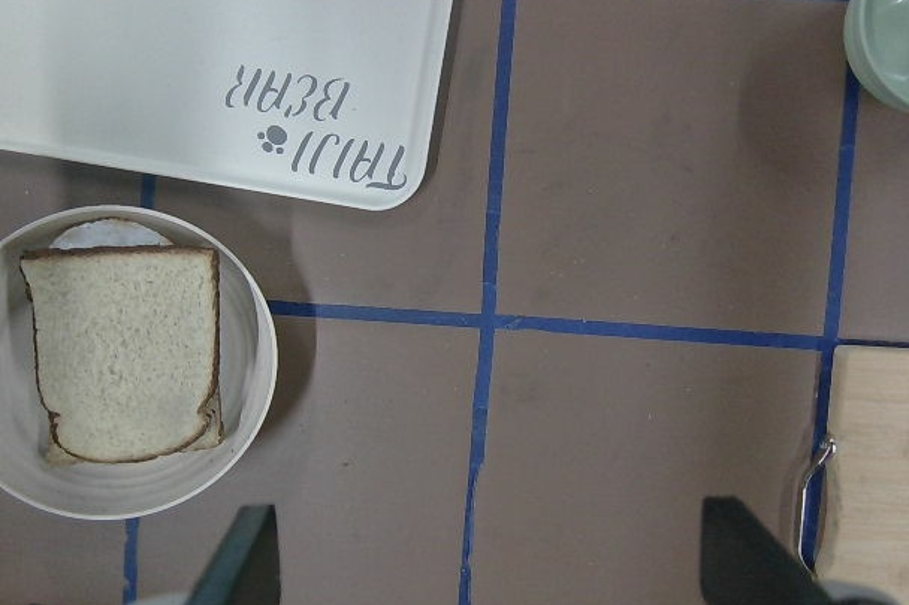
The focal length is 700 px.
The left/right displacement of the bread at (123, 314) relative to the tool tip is 21.1 cm left.
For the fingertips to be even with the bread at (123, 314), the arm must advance 28.4 cm.
